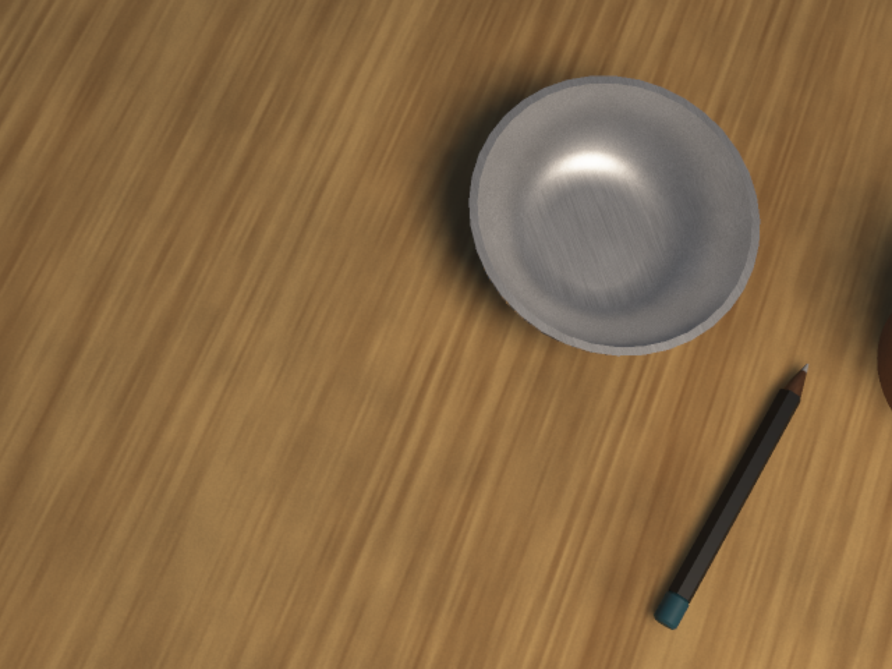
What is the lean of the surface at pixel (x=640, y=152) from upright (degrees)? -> 46
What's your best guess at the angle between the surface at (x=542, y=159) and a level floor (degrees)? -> 41
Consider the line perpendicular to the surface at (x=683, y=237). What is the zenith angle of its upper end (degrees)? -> 36
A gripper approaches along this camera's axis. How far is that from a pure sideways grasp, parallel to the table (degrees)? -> 75
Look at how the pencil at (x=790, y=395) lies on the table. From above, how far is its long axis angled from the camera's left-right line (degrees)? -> 57
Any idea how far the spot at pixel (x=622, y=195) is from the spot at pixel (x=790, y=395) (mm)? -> 98
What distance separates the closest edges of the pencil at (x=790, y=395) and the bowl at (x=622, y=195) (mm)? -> 44
